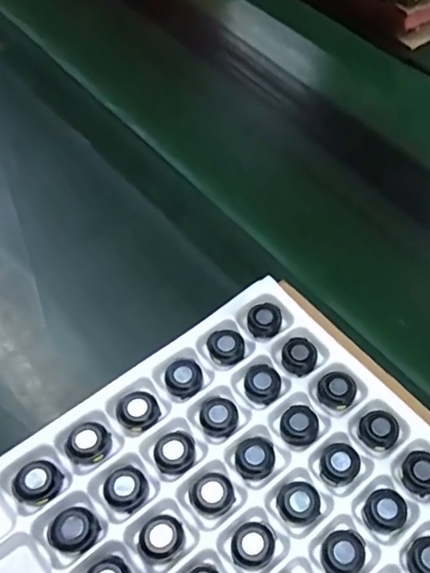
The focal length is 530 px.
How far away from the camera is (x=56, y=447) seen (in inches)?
15.47

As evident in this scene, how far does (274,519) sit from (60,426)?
0.170 meters

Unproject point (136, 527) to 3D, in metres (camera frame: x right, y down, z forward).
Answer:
(-0.052, 0.163, 0.354)

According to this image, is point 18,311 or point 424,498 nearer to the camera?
point 424,498

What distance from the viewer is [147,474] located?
38.1 centimetres

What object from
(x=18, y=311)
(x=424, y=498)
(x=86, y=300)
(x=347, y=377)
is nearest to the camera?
(x=424, y=498)

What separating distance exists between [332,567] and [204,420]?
5.41 inches

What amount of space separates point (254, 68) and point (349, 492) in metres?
0.565

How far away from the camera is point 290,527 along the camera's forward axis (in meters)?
0.353

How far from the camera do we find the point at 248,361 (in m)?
0.426

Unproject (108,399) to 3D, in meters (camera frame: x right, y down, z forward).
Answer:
(-0.079, 0.088, 0.413)

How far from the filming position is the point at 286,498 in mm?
359

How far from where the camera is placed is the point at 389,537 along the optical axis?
0.341 metres

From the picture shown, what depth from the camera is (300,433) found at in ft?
1.246

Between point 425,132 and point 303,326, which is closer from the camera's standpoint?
point 303,326

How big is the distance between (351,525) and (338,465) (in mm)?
41

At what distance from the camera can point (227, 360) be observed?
1.415 feet

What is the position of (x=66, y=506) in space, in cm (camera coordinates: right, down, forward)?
(-10.0, 15.2, 37.0)

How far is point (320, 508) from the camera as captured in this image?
14.01 inches

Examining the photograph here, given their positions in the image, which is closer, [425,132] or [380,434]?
[380,434]

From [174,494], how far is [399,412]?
0.593 ft

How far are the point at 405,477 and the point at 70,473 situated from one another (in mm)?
241

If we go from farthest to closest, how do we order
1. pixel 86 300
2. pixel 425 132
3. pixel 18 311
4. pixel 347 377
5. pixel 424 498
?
pixel 425 132
pixel 86 300
pixel 18 311
pixel 347 377
pixel 424 498
